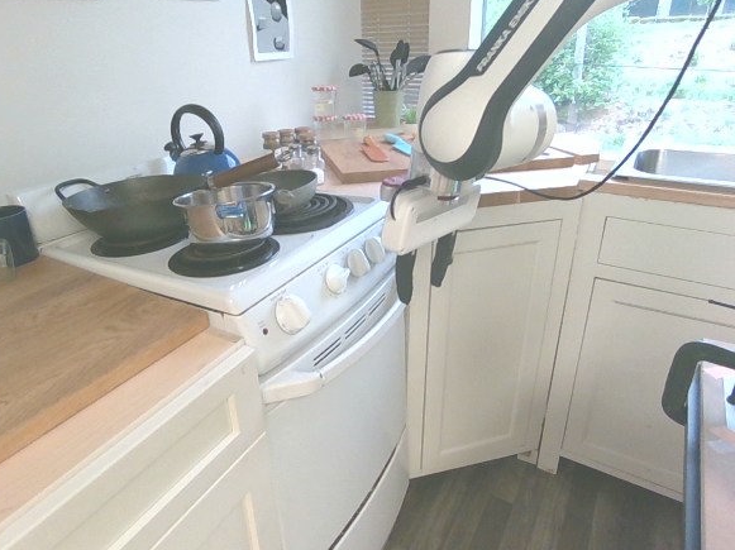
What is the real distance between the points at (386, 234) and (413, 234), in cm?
3.6
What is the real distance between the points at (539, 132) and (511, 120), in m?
0.056
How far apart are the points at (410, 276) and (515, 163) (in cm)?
22.4
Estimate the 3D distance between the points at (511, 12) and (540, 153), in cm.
19.1
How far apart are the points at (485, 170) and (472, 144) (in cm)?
4.2
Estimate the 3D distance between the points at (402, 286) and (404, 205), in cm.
14.6
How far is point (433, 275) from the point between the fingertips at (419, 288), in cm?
4.2
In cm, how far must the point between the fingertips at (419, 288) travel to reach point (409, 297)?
4.7
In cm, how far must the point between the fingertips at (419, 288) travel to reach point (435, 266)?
4.9
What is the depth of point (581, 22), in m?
0.454
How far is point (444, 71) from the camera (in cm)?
62.1
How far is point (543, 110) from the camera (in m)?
0.581
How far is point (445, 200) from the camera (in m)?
0.695
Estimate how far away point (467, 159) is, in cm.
52.8
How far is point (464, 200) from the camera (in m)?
0.763
